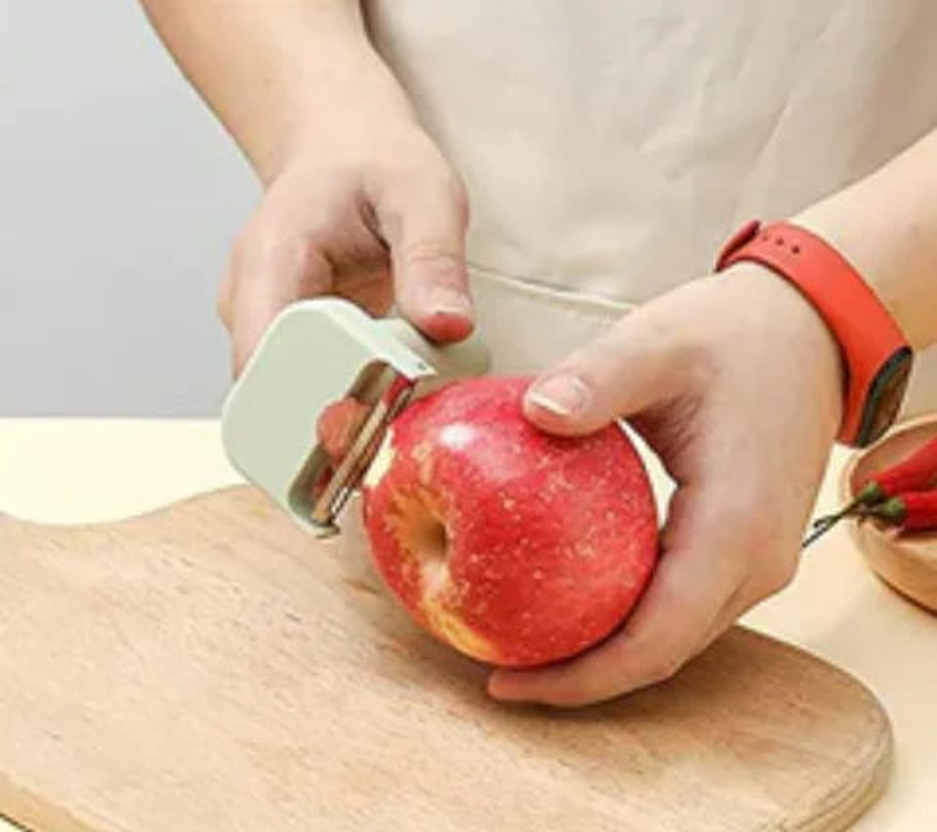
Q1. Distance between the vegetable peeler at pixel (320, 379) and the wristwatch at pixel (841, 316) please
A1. 5.8 inches

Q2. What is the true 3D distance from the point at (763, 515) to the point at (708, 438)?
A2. 1.0 inches

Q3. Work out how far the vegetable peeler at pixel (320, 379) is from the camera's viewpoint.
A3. 35.3 inches

